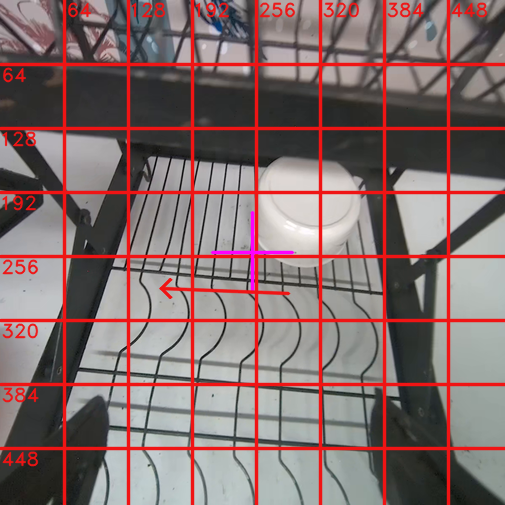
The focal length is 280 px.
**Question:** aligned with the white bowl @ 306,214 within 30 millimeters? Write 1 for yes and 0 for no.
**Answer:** 0

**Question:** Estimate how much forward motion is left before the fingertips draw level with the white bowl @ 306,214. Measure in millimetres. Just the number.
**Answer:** 183

